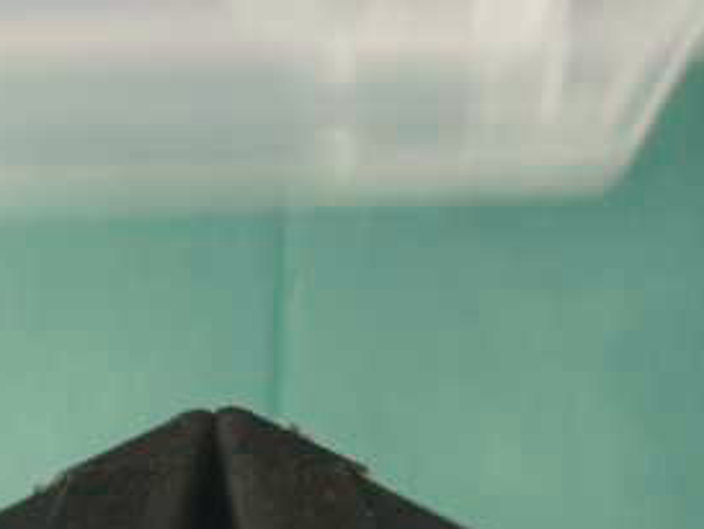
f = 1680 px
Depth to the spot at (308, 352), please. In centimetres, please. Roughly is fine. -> roughly 31 cm
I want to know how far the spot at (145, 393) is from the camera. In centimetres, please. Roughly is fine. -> roughly 30 cm
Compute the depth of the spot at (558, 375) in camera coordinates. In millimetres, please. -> roughly 323 mm
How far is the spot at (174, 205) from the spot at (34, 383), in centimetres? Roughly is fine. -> roughly 4 cm
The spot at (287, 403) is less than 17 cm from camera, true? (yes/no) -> no
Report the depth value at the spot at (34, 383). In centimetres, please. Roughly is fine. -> roughly 29 cm
